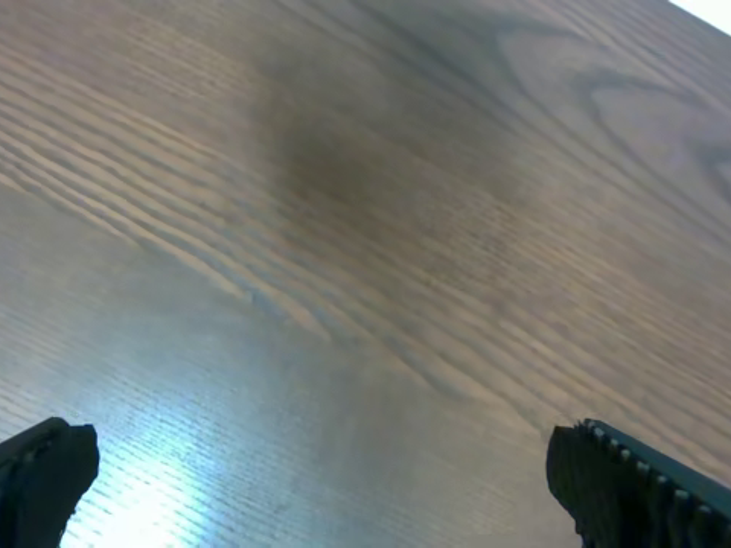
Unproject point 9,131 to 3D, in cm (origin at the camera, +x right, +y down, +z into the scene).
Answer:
(-22.8, -9.1, 29.7)

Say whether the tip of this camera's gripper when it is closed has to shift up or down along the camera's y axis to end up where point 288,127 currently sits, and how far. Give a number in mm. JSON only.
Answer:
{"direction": "up", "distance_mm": 134}

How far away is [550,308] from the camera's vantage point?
0.359 m

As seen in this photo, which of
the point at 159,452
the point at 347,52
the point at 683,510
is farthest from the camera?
the point at 347,52

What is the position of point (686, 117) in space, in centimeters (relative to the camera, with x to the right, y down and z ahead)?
(24.4, -12.0, 39.7)

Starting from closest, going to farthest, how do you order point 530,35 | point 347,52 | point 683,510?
1. point 683,510
2. point 347,52
3. point 530,35

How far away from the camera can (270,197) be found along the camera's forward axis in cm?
32.7

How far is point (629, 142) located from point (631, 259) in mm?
89

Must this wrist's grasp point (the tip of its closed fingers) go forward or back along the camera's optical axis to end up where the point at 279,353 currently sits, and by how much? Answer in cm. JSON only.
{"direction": "forward", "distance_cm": 22.3}

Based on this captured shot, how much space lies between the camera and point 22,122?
29.9 cm

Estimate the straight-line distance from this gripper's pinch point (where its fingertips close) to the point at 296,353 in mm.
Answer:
229

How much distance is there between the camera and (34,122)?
30.0 cm

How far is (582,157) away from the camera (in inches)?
14.80

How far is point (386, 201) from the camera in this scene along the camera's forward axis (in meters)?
0.342

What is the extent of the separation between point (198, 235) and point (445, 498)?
0.238 metres

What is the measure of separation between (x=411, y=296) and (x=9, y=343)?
0.257 m

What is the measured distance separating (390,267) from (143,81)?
8.12 inches

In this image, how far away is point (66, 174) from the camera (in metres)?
0.301

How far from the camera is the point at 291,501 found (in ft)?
1.021

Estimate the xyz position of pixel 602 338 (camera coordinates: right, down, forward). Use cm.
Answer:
(16.7, 4.6, 36.5)

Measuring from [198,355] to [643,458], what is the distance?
27.4 centimetres

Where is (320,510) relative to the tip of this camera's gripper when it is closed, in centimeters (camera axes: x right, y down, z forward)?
(-2.0, 11.8, 22.0)

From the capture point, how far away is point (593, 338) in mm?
364

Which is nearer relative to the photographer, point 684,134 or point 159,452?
point 159,452

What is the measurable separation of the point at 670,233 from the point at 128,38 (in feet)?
1.347

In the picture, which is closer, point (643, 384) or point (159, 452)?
point (159, 452)
